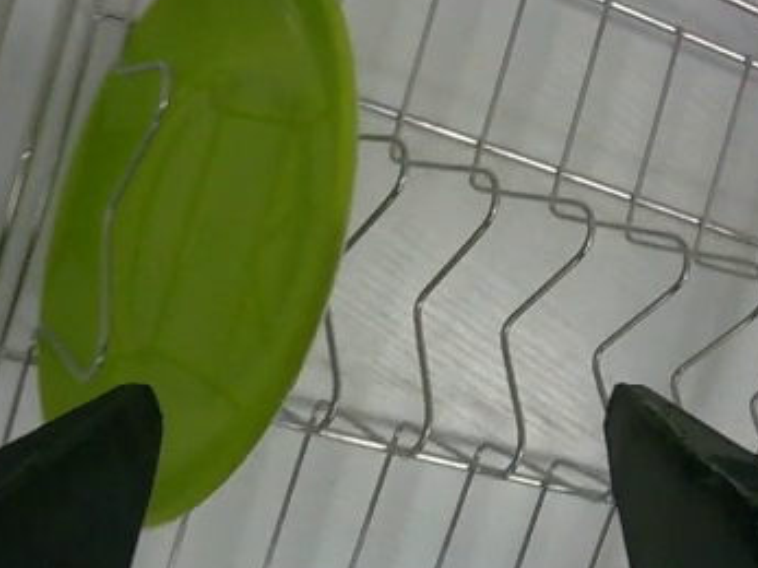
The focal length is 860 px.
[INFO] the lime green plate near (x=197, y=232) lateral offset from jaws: Left 4.1 cm
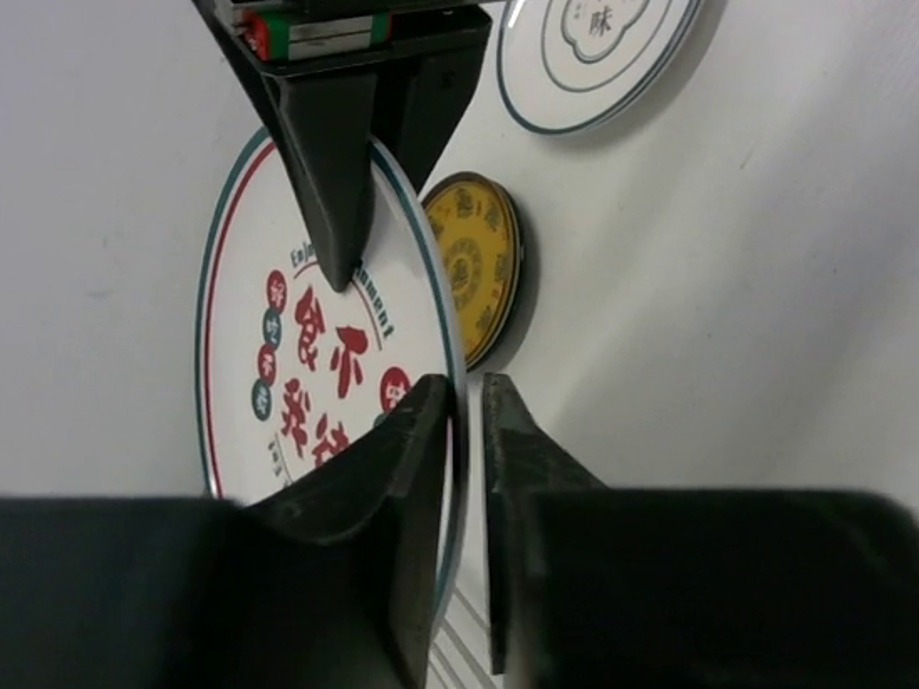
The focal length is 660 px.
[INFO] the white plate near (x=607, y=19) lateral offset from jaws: Right 8.8 cm
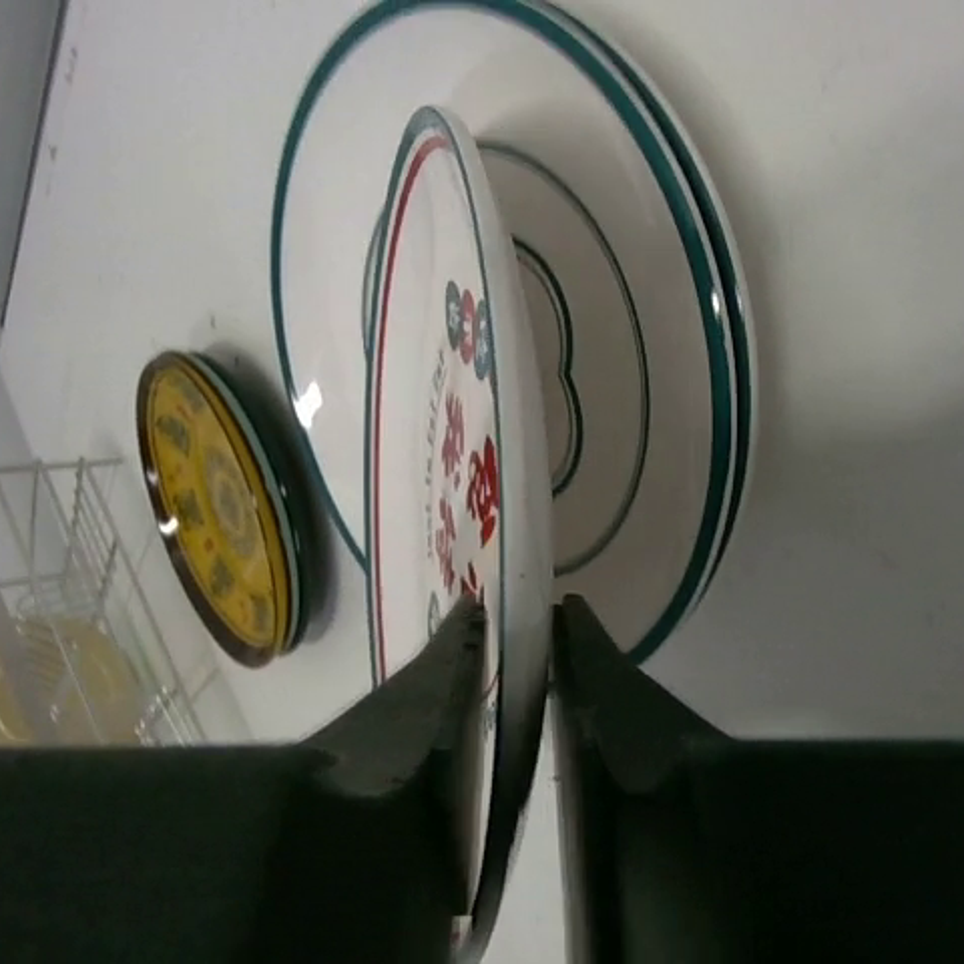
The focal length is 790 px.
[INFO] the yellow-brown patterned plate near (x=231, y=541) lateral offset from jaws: Left 13.4 cm
